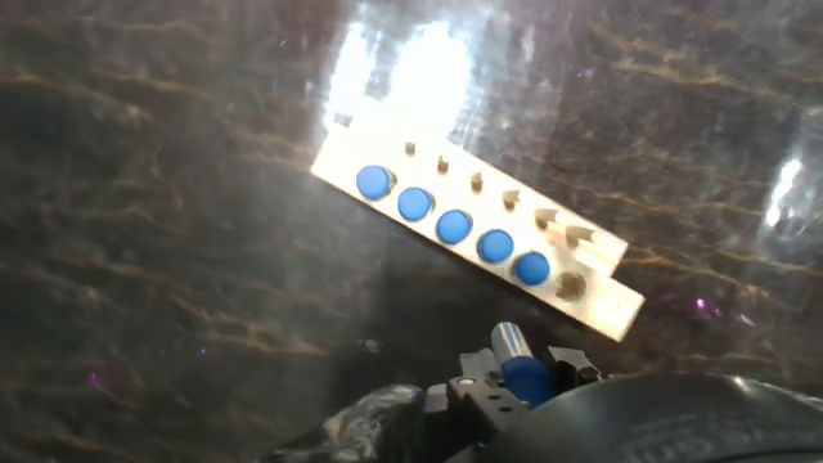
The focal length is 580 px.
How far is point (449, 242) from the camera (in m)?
0.36
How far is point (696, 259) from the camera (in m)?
0.48
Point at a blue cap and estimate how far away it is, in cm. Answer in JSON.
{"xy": [455, 220], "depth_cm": 35.8}
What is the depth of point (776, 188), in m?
0.47
